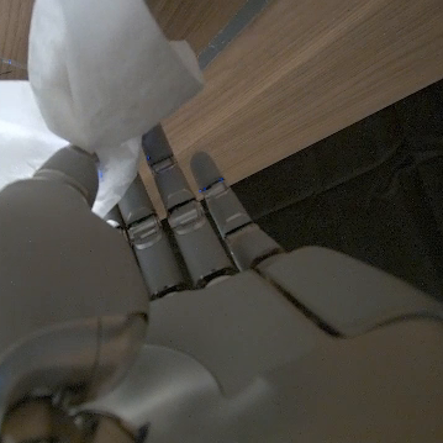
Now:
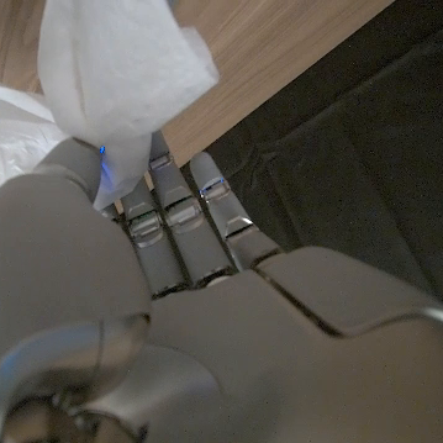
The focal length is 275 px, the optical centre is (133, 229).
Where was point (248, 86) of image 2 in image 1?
[419, 55]
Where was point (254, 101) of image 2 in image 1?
[420, 79]
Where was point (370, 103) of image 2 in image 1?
out of view
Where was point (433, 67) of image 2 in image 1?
out of view
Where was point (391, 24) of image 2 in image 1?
out of view
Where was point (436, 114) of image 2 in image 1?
out of view
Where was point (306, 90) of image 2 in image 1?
out of view
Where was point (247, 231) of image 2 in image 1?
on the gripper
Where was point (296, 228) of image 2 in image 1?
out of view
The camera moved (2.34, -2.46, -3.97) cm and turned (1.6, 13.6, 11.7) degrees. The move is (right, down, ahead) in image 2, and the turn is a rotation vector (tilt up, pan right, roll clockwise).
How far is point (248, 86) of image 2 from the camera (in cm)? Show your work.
Same point in image 1: (419, 55)
Lens distortion: small, but non-square pixels can throw off triangulation
Estimated depth ≈ 41.8 cm
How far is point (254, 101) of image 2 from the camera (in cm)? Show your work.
Same point in image 1: (420, 79)
Lens distortion: small, but non-square pixels can throw off triangulation
Estimated depth ≈ 45.2 cm
